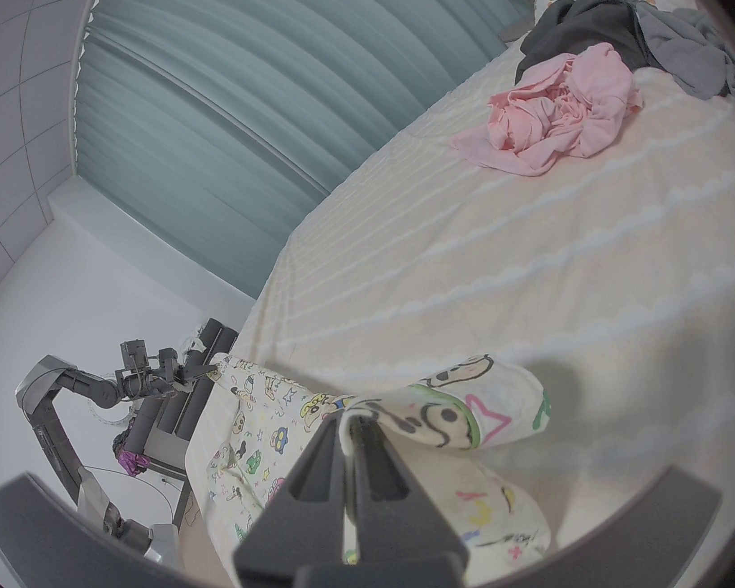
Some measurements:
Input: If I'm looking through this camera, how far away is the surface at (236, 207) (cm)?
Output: From where the picture was taken, the surface at (236, 207) is about 155.7 centimetres away.
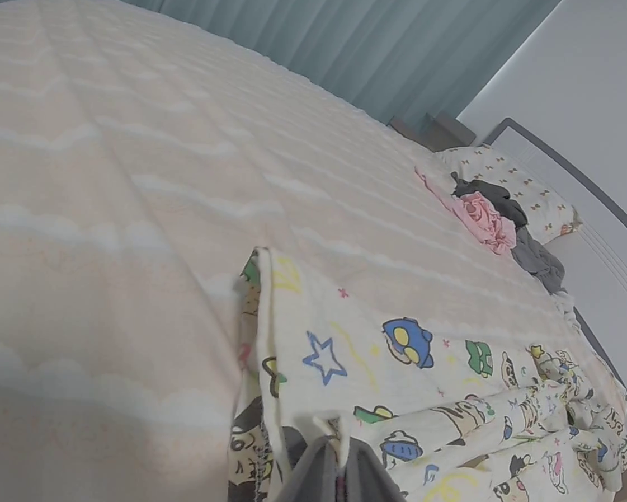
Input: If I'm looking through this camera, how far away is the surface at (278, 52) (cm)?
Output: From where the picture was taken, the surface at (278, 52) is about 116.9 centimetres away.
